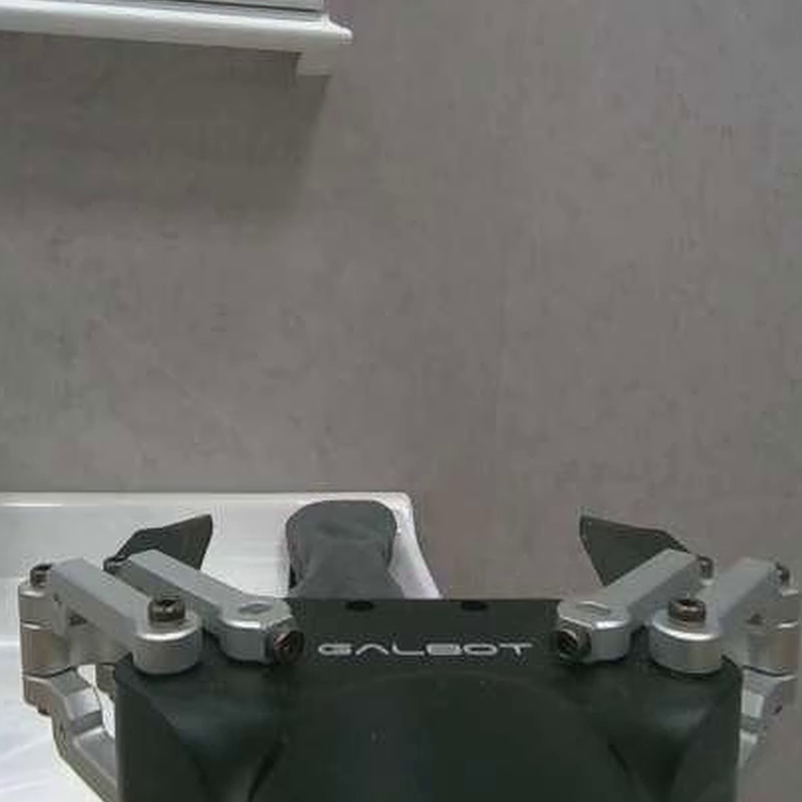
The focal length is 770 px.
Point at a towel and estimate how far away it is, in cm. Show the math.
Pixel: (340, 548)
Opposite edges: (286, 549), (396, 549)
Size in the image = 396 − 286 = 110 px
True size ≈ 8.8 cm
Distance from the camera = focal length × true size ÷ size in the image = 770 × 8.8 ÷ 110 = 61.6 cm
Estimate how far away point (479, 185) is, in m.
0.663
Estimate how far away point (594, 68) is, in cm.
65.7
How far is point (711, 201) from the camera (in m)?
0.693
